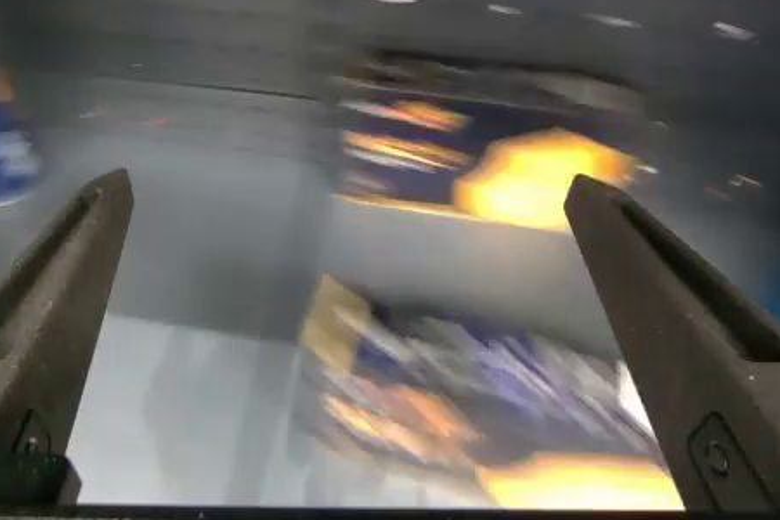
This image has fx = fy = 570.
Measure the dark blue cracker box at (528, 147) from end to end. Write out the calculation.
Actual span ≈ 22.2 cm
Edges: (342, 129), (641, 159)
Span in pixels = √((641 - 342)² + (159 - 129)²) = 301 px
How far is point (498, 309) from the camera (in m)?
0.383
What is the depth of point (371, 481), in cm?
30.8
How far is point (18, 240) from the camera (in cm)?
41.3
